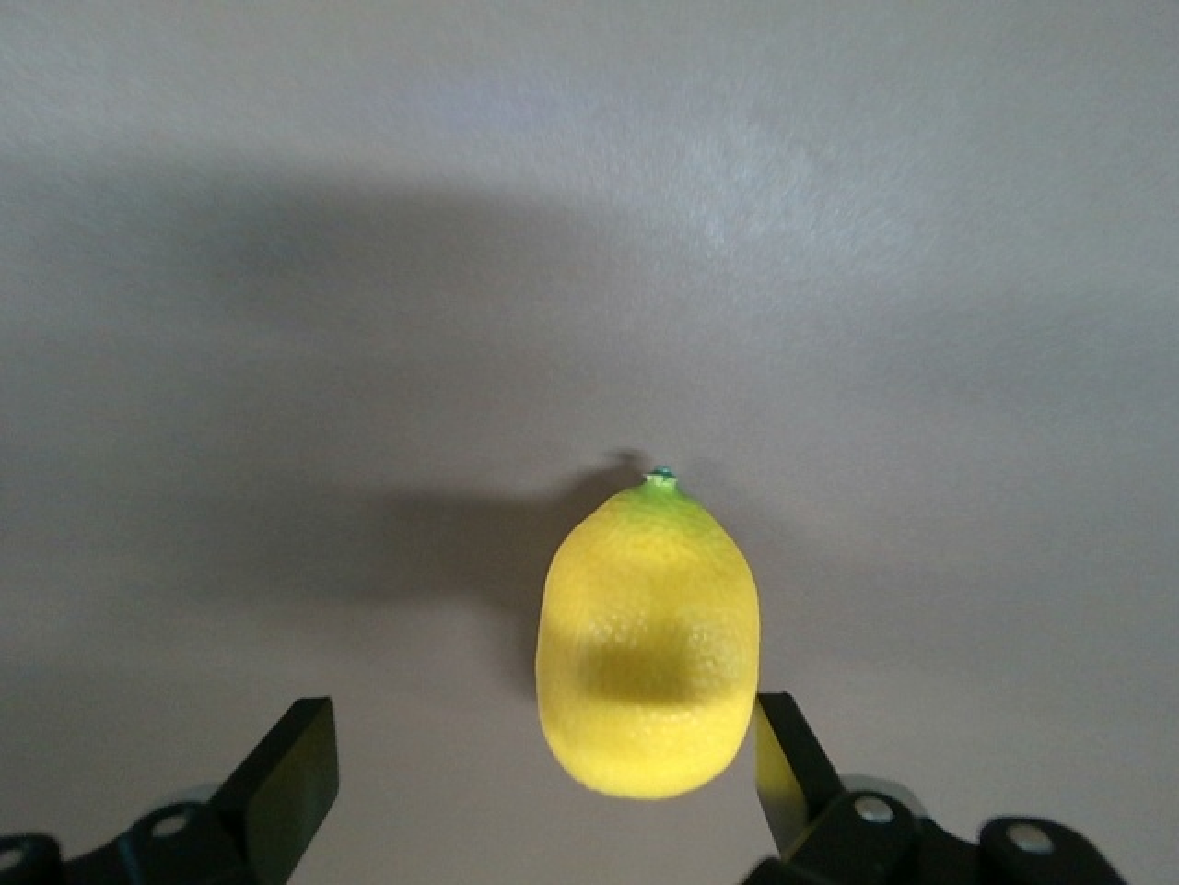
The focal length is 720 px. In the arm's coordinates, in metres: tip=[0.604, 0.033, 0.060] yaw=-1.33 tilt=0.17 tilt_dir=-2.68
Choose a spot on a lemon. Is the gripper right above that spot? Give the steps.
Lemon: at (649, 613)
Going straight down, the gripper lands at: (548, 655)
Gap right in the picture ≈ 0.025 m
Gap up in the picture ≈ 0.015 m
Picture right, in the arm's axes = (cos(yaw), sin(yaw)) = (cos(-1.33), sin(-1.33)) = (0.238, -0.971)
Picture up, in the arm's axes = (-sin(yaw), cos(yaw)) = (0.971, 0.238)
Move = gap right × picture right + gap up × picture up = 0.025 × (0.238, -0.971) + 0.015 × (0.971, 0.238) = (0.021, -0.021) m
New position = tip + move = (0.604, 0.033) + (0.021, -0.021) = (0.625, 0.012) m
Length of the move = √(0.021² + (-0.021)²) = 0.030 m
Lined up (within 0.02 m)? 0.030 ≥ 0.02, so no
